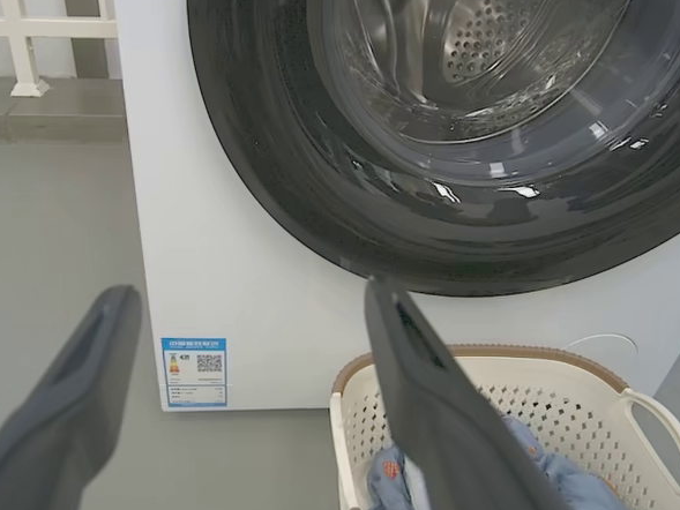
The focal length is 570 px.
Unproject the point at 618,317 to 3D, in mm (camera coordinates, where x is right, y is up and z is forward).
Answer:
(276, -62, 623)

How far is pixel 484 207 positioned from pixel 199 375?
31.9 cm

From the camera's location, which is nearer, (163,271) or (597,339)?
(163,271)

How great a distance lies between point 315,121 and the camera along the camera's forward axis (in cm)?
42.9

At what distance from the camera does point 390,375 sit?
98 millimetres

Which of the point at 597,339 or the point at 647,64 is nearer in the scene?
the point at 647,64

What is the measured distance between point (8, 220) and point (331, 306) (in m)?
0.642

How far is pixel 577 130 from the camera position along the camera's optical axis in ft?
1.663

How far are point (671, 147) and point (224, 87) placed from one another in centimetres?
35.2

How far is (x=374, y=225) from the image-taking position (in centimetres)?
47.3

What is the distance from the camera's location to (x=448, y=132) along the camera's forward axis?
50.3 cm

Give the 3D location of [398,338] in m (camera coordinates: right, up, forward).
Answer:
(0.009, -0.014, 0.099)

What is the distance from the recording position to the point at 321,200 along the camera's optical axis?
453mm

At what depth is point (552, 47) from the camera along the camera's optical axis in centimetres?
48.2

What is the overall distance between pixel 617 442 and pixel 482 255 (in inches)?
8.74

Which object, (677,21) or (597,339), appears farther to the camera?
(597,339)

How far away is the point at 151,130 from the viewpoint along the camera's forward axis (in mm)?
416

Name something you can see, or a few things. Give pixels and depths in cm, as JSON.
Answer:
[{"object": "door", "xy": [282, 141], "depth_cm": 41.8}]
